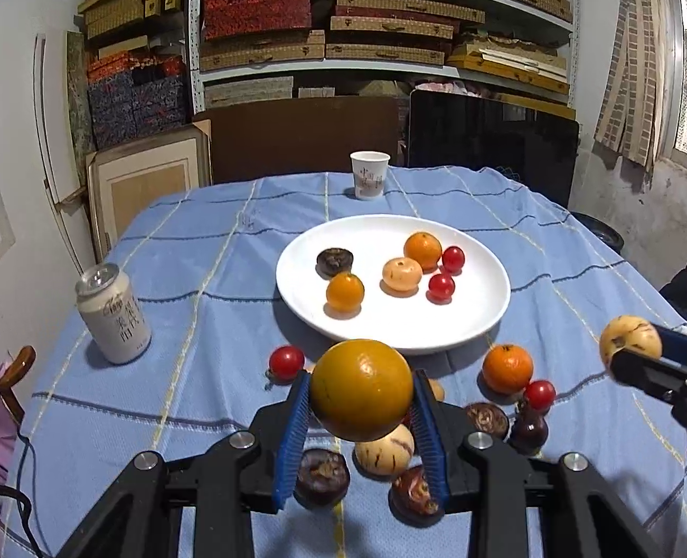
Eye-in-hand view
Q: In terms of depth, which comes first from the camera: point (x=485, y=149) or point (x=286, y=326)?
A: Point (x=286, y=326)
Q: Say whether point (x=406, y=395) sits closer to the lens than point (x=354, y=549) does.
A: Yes
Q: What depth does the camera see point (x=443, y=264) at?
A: Around 385mm
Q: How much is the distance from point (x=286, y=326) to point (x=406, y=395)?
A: Around 237mm
